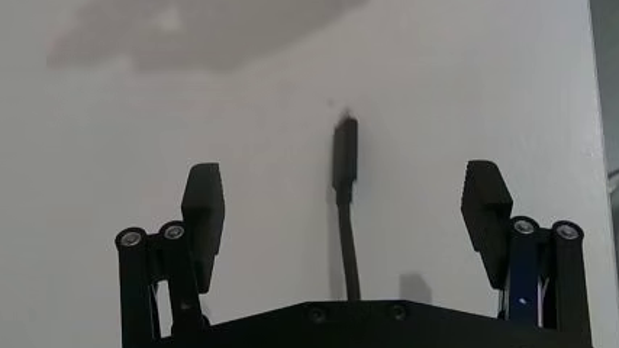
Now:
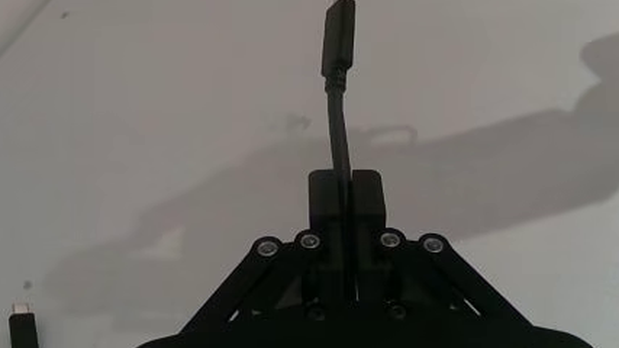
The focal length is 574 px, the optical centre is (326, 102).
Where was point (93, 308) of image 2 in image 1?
out of view
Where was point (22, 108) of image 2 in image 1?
out of view
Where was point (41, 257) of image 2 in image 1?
out of view
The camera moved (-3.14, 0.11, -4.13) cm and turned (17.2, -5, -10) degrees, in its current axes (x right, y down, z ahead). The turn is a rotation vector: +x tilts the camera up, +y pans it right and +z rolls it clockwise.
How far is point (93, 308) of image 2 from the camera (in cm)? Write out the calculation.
Match in image 1: out of view, so can't triangulate
Estimated depth ≈ 26.7 cm
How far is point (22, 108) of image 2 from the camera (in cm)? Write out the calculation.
Match in image 1: out of view, so can't triangulate
Estimated depth ≈ 38.2 cm
